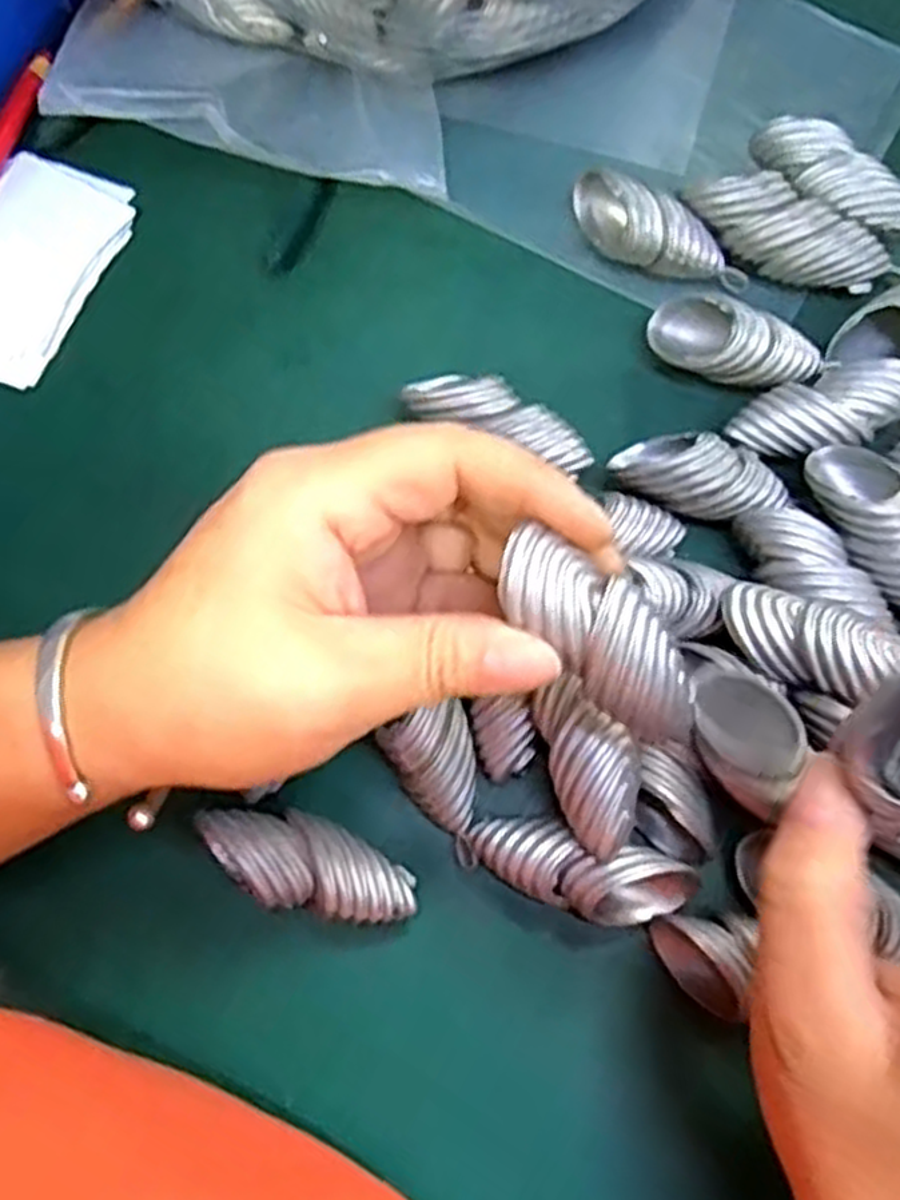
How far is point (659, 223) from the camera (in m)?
0.331
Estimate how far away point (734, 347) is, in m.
0.316
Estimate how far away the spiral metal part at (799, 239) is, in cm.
33.7
